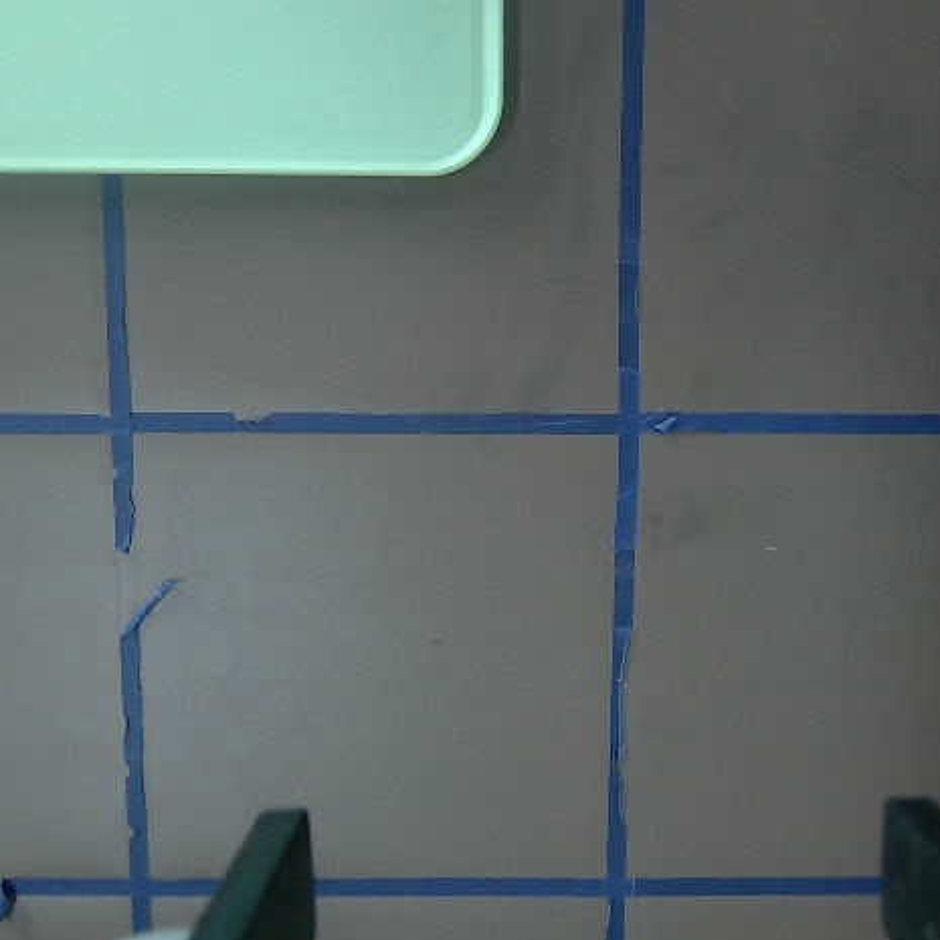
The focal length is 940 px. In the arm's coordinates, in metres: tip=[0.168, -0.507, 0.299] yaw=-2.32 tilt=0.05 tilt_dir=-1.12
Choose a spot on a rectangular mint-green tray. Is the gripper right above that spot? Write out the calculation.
Rectangular mint-green tray: pixel (174, 79)
Spot straight below the gripper: (541, 573)
Error right in the image: about -0.161 m
Error up in the image: about 0.231 m
Image right, in the arm's axes = (cos(yaw), sin(yaw)) = (cos(-2.32), sin(-2.32)) = (-0.681, -0.732)
Image up, in the arm's axes = (-sin(yaw), cos(yaw)) = (0.732, -0.681)
Move = error right * image right + error up * image up = -0.161 * (-0.681, -0.732) + 0.231 * (0.732, -0.681) = (0.279, -0.039) m
New position = tip + move = (0.168, -0.507) + (0.279, -0.039) = (0.447, -0.546) m
Length of the move = sqrt(0.279^2 + (-0.039)^2) = 0.282 m
Lined up (within 0.02 m)? 0.282 >= 0.02, so no
